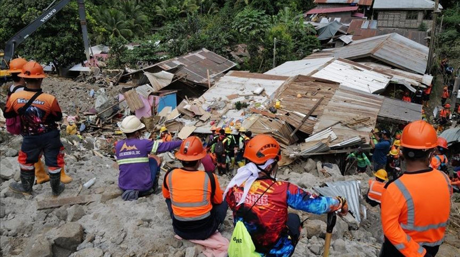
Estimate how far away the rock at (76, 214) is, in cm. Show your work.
Edges: (67, 213), (85, 213)
Real size ≈ 24.4 cm
Apparent size = 85 − 67 = 18 px
Focal length ≈ 320 px
Distance = focal length × real size ÷ apparent size = 320 × 24.4 ÷ 18 = 433.8 cm
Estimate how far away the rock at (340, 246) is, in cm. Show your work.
Edges: (332, 245), (345, 245)
Real size ≈ 17.4 cm
Apparent size = 345 − 332 = 13 px
Distance = focal length × real size ÷ apparent size = 320 × 17.4 ÷ 13 = 428.3 cm
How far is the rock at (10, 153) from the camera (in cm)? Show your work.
Edges: (4, 153), (17, 154)
Real size ≈ 26.4 cm
Apparent size = √((17 − 4)² + (154 − 153)²) = 13 px
Distance = focal length × real size ÷ apparent size = 320 × 26.4 ÷ 13 = 649.8 cm
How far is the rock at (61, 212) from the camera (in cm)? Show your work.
Edges: (63, 206), (63, 220)
Real size ≈ 19.9 cm
Apparent size = 220 − 206 = 14 px
Distance = focal length × real size ÷ apparent size = 320 × 19.9 ÷ 14 = 454.9 cm
